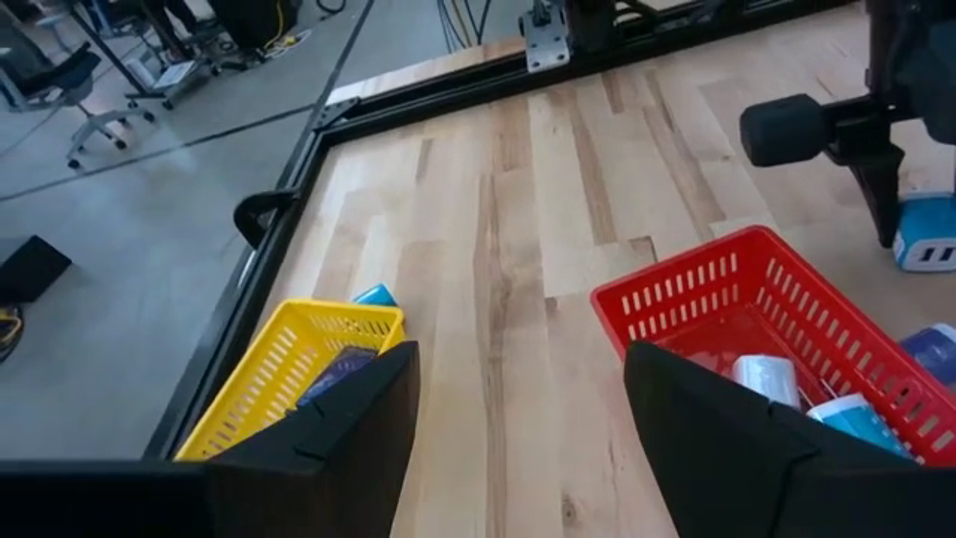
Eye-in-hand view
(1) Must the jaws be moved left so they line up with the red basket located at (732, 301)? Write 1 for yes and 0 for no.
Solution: 0
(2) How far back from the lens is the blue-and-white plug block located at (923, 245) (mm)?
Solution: 276 millimetres
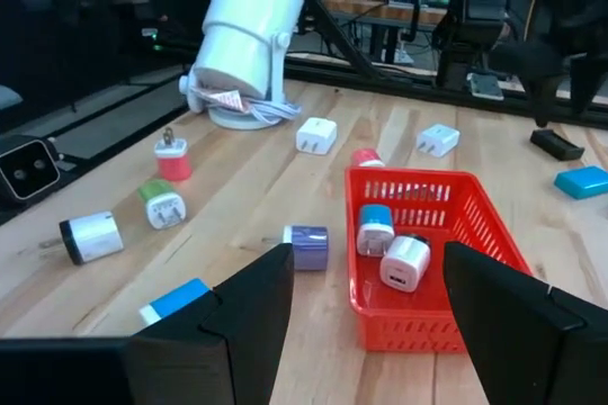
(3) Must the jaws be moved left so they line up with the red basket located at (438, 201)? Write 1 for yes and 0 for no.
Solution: 0
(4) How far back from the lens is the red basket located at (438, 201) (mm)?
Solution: 328 millimetres
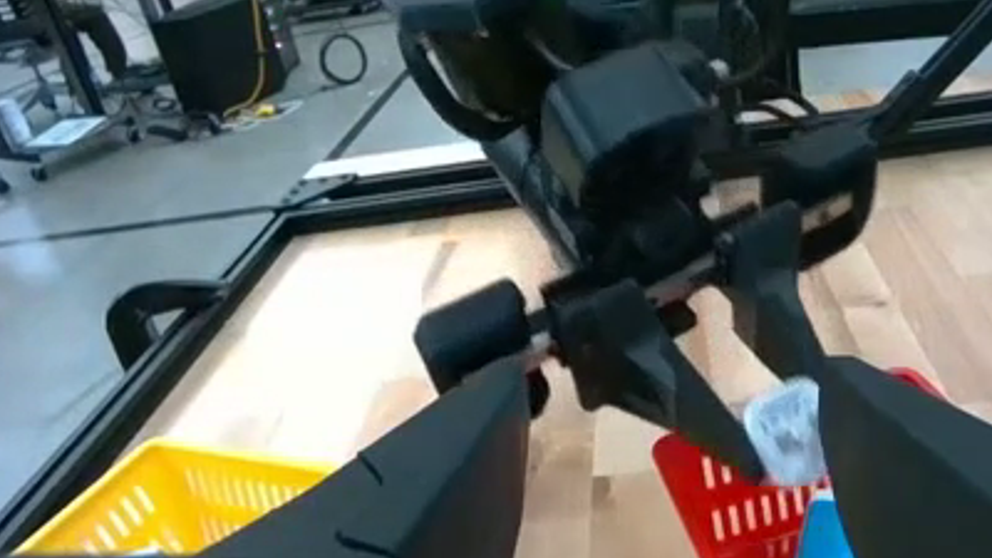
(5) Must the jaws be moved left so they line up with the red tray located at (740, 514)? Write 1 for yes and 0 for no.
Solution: 0
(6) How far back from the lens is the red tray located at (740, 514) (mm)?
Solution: 309 millimetres
